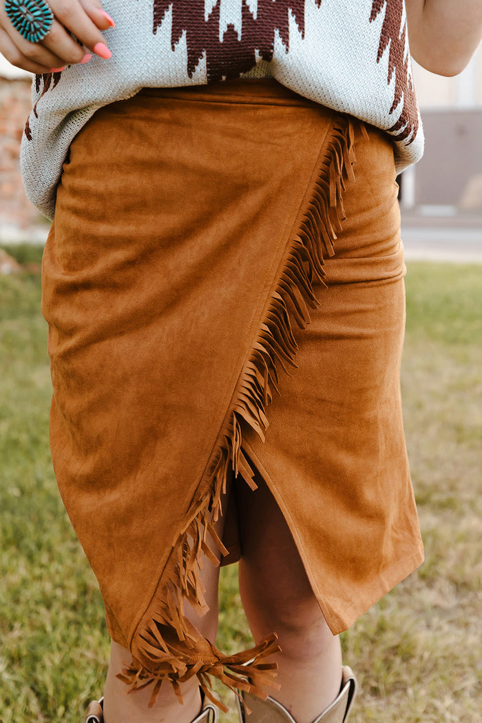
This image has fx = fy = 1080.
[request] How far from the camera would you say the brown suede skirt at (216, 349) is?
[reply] Its depth is about 1045 mm.
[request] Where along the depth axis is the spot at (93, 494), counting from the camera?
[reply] I'd say 1101 mm.
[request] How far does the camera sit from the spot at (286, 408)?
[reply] About 1085 mm from the camera.
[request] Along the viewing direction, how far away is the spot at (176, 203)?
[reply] It's roughly 1031 mm from the lens.
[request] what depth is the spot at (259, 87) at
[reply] About 1010 mm.
